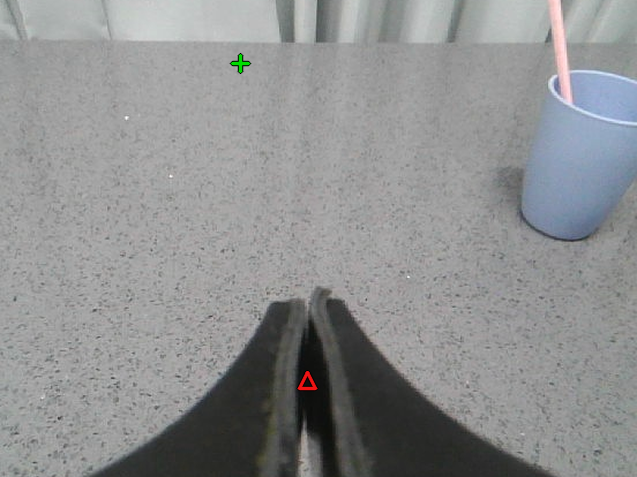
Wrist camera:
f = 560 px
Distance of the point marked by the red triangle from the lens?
10.9 cm
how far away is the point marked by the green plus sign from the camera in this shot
61.6 cm
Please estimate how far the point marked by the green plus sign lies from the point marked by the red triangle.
55.9 cm
